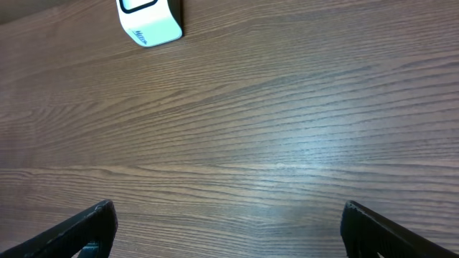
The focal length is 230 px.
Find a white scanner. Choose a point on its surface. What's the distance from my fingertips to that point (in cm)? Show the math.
Where the fingertips would meet: at (226, 213), depth ≈ 9.5 cm
White scanner: at (150, 17), depth ≈ 35.3 cm
Forward = object depth - fingertip depth = 35.3 - 9.5 = 25.8 cm
Right of the fingertips ≈ -11.6 cm
Down from the fingertips ≈ -20.3 cm
Straight-line distance = sqrt(forward^2 + right^2 + down^2) = sqrt(25.8^2 + (-11.6)^2 + (-20.3)^2) = 34.8 cm
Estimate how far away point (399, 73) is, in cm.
27.7
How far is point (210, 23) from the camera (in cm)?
38.3
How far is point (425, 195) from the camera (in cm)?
24.5
